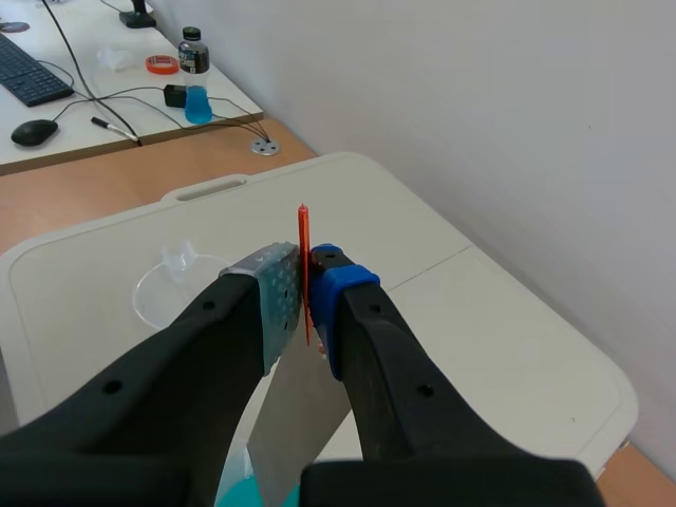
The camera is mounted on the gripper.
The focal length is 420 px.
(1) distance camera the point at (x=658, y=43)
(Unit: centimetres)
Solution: 45.5 centimetres.
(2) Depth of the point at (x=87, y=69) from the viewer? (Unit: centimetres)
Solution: 115.6 centimetres.
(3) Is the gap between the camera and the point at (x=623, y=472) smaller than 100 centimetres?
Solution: Yes.
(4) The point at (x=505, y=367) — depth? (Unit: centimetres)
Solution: 45.8 centimetres.
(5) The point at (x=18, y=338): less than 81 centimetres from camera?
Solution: Yes.
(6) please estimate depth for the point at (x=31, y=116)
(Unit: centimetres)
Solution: 96.5 centimetres.
